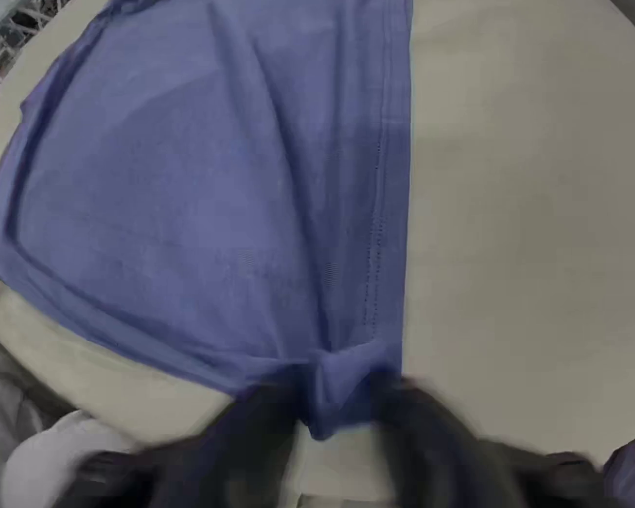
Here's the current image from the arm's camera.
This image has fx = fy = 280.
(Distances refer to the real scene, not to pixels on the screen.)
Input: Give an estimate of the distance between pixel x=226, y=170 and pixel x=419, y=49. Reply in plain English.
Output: Around 170 millimeters.
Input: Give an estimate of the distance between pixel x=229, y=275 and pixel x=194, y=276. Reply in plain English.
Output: Around 29 millimeters.
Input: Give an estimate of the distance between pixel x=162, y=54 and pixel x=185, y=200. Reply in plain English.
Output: Around 182 millimeters.
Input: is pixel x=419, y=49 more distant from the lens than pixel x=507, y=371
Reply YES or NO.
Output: YES.
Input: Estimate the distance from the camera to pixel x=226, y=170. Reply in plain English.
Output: It's roughly 194 millimeters from the lens.
